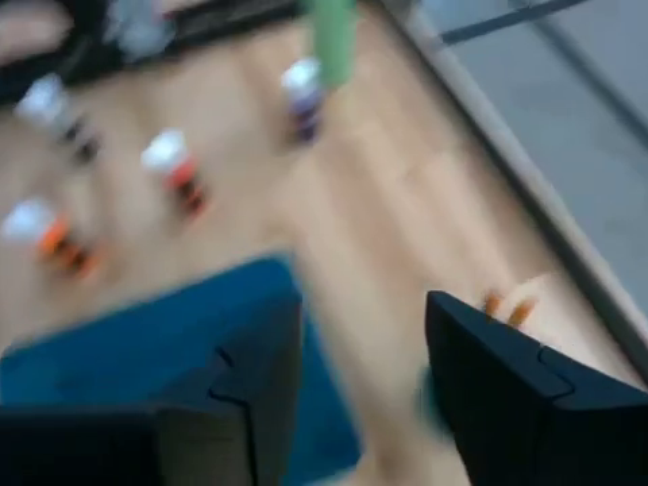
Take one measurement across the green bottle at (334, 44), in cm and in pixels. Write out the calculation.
Physical span ≈ 5.0 cm
Endpoints: (313, 44), (354, 44)
Apparent span = 354 − 313 = 41 px
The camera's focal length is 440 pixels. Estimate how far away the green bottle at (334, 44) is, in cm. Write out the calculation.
Depth = focal length × physical span / apparent span = 440 × 5.0 / 41 = 53.7 cm
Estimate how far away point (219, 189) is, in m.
0.489
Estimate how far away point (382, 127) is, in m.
0.523
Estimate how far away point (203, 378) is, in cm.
6.5
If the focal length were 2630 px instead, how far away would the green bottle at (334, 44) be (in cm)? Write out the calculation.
Depth = focal length × physical span / apparent span = 2630 × 5.0 / 41 = 320.7 cm
